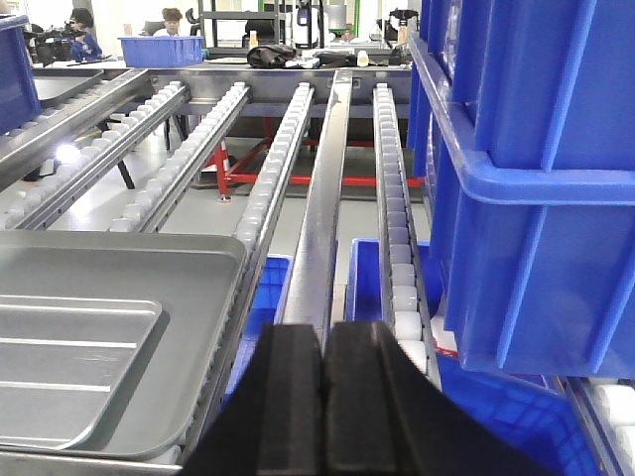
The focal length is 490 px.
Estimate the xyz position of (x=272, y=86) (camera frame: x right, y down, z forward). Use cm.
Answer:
(-10.7, -32.2, 117.1)

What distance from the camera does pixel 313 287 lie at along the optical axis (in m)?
0.461

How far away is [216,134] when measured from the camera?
0.926 m

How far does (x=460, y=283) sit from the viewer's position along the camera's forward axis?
0.360 metres

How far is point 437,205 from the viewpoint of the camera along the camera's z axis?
18.09 inches

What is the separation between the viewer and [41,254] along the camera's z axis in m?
0.500

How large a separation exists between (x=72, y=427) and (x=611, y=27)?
0.389 meters

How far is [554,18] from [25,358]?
421 mm

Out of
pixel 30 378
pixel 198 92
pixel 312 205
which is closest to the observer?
pixel 30 378

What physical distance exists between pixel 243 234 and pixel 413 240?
0.623 feet

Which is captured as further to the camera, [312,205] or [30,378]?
[312,205]

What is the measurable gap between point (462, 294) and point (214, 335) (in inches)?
7.50

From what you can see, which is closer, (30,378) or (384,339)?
(384,339)

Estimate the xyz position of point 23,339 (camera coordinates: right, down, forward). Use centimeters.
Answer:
(-23.6, 9.5, 39.7)

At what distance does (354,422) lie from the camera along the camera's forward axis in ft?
0.259

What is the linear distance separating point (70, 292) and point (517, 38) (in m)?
0.406

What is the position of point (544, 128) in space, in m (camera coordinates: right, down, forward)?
(0.127, -0.052, 0.277)

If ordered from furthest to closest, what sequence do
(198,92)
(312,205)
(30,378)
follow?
(198,92), (312,205), (30,378)

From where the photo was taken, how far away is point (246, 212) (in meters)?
0.595

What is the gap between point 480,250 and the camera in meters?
0.320

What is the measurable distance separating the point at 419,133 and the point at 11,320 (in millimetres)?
539

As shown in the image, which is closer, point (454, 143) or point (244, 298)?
point (454, 143)

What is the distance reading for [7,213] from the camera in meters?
0.627
